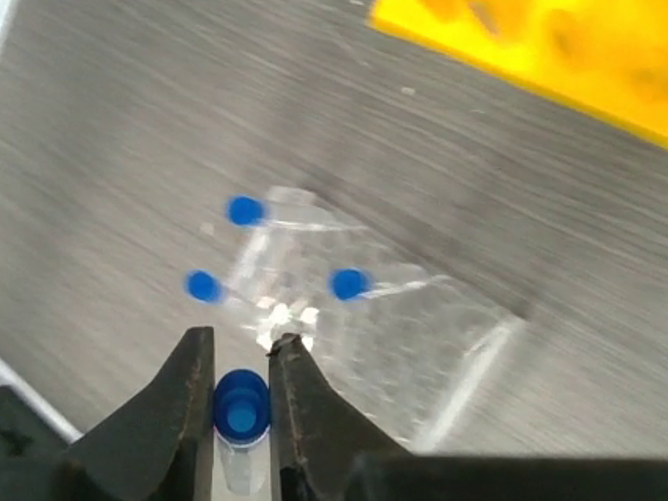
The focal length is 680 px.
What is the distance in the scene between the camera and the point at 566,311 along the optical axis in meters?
0.322

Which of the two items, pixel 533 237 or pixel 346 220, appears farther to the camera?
pixel 346 220

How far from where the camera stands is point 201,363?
11.8cm

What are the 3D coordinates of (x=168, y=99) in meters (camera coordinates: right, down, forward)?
(-0.101, -0.092, 0.406)

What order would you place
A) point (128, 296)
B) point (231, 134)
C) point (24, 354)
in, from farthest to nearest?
point (24, 354) > point (128, 296) > point (231, 134)

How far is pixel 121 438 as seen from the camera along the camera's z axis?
0.273 feet

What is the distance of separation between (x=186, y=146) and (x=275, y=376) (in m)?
0.306

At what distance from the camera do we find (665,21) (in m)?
0.293

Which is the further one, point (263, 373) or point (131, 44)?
point (131, 44)

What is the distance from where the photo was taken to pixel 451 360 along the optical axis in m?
0.340

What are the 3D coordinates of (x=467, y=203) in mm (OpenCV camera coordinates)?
(63, -23, 339)

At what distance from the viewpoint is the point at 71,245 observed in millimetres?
439

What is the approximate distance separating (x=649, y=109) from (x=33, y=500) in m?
0.307

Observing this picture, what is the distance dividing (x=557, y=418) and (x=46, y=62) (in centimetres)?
38.1

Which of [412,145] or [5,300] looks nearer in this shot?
[412,145]

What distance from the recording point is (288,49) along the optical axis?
37.4cm

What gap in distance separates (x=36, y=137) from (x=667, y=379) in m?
0.398

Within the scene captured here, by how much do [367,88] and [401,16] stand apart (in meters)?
0.040

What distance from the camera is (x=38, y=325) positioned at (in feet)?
1.481

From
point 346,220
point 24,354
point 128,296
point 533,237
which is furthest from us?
point 24,354

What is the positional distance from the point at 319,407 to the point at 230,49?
327 millimetres

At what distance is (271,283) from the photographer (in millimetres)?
379

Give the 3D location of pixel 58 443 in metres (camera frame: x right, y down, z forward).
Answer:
(-0.184, 0.130, 0.434)
